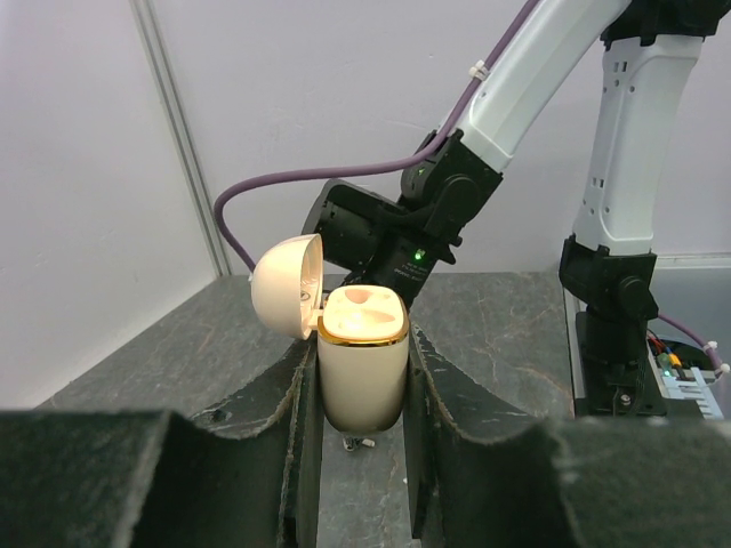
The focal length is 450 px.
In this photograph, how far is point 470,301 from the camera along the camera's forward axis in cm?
70.9

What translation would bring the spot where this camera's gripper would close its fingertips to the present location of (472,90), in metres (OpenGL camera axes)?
(0.085, 0.173, -0.223)

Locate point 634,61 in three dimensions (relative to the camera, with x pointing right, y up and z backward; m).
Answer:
(0.214, 0.176, -0.361)

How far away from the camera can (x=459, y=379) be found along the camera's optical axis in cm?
9.7

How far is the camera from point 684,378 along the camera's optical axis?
18.79 inches

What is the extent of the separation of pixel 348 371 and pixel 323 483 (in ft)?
1.203

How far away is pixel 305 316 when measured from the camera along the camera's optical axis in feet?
0.397

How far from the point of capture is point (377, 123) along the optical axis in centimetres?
79.0

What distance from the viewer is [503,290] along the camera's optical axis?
72.8 cm

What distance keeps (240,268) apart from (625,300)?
811mm

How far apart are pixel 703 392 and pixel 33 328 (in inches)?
34.15

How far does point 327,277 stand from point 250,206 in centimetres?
23.7

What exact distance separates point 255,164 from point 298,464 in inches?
35.27

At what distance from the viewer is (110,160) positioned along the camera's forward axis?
0.776 meters

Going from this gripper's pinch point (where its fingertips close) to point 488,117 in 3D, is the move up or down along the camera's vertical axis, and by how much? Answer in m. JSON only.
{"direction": "up", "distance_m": 0.144}

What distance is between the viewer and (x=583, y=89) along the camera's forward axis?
2.206ft

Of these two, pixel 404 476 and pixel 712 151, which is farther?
pixel 712 151

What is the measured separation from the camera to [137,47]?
82.8 cm

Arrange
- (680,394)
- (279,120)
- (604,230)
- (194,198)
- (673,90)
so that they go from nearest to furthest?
(673,90) → (604,230) → (680,394) → (279,120) → (194,198)

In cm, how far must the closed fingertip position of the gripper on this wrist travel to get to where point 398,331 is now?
4.0

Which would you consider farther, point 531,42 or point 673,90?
point 673,90

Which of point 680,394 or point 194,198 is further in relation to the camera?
point 194,198

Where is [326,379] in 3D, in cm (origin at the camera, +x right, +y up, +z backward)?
(-1.2, -2.7, -11.5)

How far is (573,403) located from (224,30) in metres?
0.826

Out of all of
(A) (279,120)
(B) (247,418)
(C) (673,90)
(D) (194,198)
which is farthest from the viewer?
(D) (194,198)

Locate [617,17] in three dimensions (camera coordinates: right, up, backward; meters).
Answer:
(0.202, 0.213, -0.365)

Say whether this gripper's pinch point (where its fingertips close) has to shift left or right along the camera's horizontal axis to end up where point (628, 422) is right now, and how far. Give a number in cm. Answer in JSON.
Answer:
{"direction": "right", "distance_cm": 2.1}
